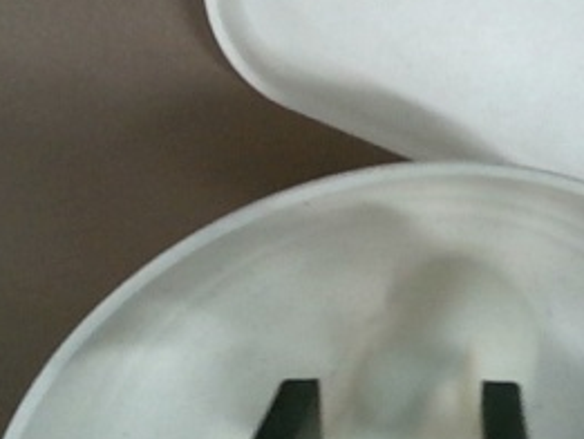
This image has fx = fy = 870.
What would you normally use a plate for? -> A plate is normally used for holding or serving food.
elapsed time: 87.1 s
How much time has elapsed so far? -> 87.1 seconds
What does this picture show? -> A round whitish dish and part of another white, rounded-corner dish or tray sit on a brown surface, with two dark gripper tips at the bottom edge.
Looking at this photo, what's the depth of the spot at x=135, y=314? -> The depth is 0.188 metres.
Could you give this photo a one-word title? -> Dishware
